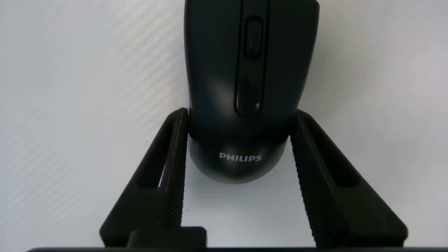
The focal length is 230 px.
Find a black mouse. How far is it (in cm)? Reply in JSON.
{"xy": [250, 36], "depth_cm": 9.0}
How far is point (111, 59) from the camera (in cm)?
12.3
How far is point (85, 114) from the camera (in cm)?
13.5
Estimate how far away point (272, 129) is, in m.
0.105
